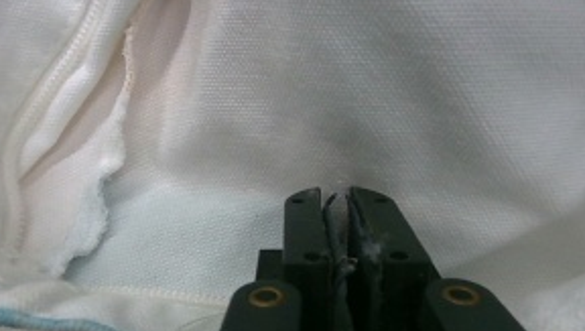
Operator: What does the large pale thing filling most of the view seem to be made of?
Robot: It seems to be made of woven fabric.
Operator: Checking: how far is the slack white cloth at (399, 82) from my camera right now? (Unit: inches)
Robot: Roughly 4.9in.
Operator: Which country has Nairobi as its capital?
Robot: Kenya
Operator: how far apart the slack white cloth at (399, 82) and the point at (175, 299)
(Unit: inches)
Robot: Roughly 3.7in.
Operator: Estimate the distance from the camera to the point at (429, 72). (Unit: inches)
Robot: Roughly 4.7in.
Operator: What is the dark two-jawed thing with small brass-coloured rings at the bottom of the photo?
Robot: A gripper
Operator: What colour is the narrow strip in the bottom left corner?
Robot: Light blue
